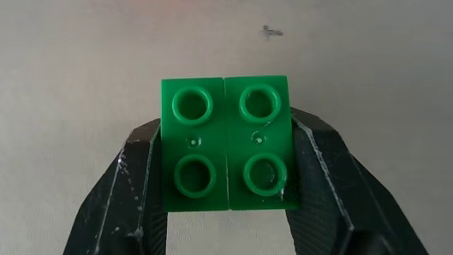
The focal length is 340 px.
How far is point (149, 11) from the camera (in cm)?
14.8
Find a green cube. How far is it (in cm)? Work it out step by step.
Position in the image: (193, 183)
Edges: (191, 79), (195, 211)
Span in pixels = sqrt((195 - 191)^2 + (211 - 79)^2) = 132 px
Real span: about 3.3 cm
Depth = focal length * real span / span in pixels = 340 * 3.3 / 132 = 8.5 cm
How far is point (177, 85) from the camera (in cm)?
8.7
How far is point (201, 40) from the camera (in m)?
0.141
